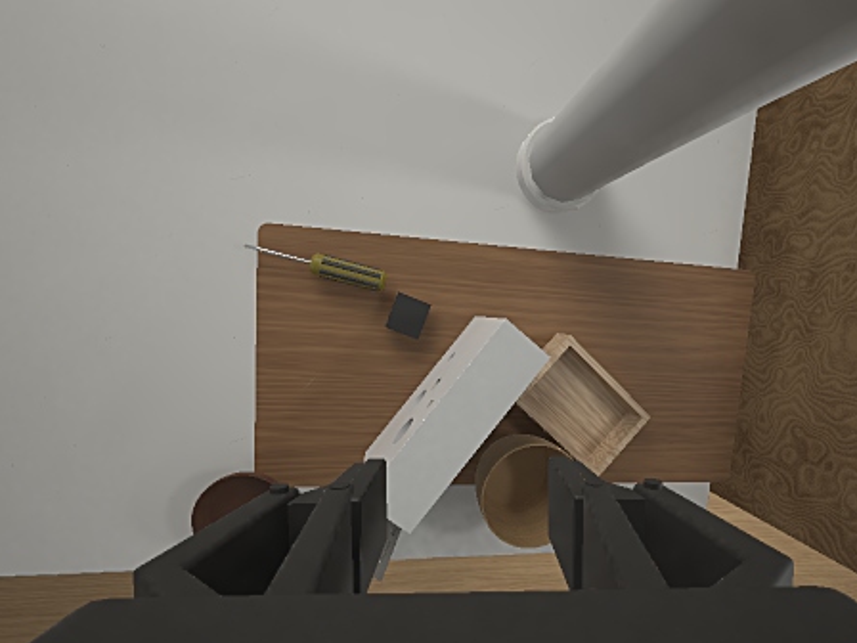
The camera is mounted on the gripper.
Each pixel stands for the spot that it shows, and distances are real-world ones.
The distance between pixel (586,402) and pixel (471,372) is 19.7 cm.
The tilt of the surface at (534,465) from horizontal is 1 deg.
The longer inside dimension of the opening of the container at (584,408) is 11.6 cm.
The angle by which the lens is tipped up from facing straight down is 6 deg.
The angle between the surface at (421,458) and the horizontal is 0 deg.
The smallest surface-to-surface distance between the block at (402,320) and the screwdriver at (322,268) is 1.4 cm.
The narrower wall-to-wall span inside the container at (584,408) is 7.3 cm.
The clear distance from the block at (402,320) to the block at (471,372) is 3.3 cm.
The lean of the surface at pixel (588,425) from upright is 90 deg.
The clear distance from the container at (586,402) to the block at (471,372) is 2.7 cm.
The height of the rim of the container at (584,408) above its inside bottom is 2.9 cm.
